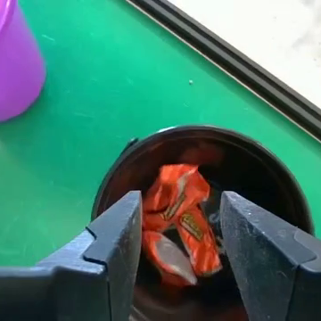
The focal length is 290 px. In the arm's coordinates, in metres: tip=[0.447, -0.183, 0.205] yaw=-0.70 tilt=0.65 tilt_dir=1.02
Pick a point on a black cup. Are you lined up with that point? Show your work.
Black cup: at (287, 201)
Where the gripper would land if it went straight down: (191, 229)
Gap right in the picture: about 0.069 m
Gap up in the picture: about 0.015 m
Picture right, in the arm's axes = (cos(yaw), sin(yaw)) = (cos(-0.70), sin(-0.70)) = (0.765, -0.644)
Picture up, in the arm's axes = (-sin(yaw), cos(yaw)) = (0.644, 0.765)
Move = gap right * picture right + gap up * picture up = 0.069 * (0.765, -0.644) + 0.015 * (0.644, 0.765) = (0.062, -0.033) m
New position = tip + move = (0.447, -0.183) + (0.062, -0.033) = (0.509, -0.216) m
Length of the move = sqrt(0.062^2 + (-0.033)^2) = 0.070 m
Lined up (within 0.02 m)? 0.070 >= 0.02, so no
